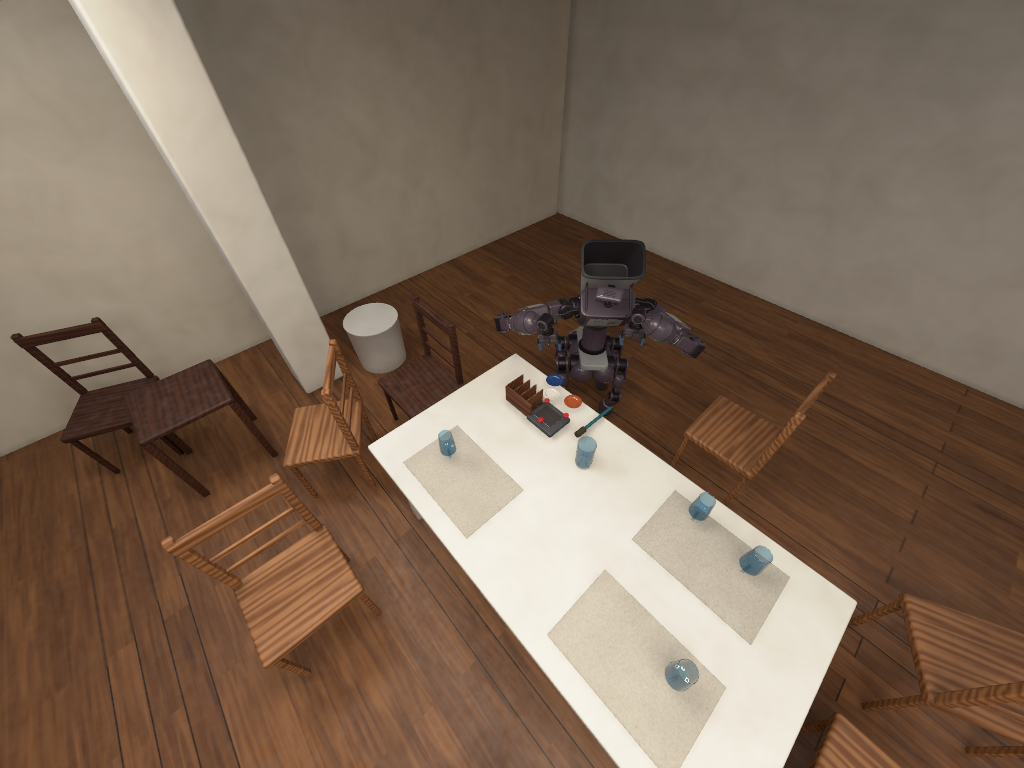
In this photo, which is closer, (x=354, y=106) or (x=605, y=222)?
(x=354, y=106)

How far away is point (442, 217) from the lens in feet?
14.34

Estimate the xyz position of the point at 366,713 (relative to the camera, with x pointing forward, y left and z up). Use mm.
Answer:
(1878, 697, -1579)

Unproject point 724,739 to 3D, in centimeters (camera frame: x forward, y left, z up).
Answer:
(124.6, -67.6, -113.1)

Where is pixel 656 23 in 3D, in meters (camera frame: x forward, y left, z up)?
(3.614, -1.332, 3.324)

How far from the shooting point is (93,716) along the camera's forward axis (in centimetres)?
188.3

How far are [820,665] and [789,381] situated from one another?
2536 millimetres

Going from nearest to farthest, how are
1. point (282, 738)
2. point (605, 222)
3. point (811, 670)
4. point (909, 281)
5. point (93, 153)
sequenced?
point (811, 670) → point (282, 738) → point (93, 153) → point (909, 281) → point (605, 222)

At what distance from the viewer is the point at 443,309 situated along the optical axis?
160.76 inches

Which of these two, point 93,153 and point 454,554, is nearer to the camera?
point 454,554

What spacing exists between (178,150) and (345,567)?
2252 mm

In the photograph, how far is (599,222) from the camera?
519.5cm

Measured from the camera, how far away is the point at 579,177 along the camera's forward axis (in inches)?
199.82

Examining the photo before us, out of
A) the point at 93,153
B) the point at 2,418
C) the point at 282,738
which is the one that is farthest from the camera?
the point at 2,418

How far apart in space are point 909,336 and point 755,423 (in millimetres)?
2212

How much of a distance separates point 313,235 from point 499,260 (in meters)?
2.04

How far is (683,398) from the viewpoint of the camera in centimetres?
320.9

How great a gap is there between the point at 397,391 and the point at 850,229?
395.1 centimetres

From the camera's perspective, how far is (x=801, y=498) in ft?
8.53

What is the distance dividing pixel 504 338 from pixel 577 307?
1553 millimetres

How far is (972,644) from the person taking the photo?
1.66 m

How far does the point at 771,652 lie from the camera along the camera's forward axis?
1402mm

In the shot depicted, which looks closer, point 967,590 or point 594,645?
point 594,645
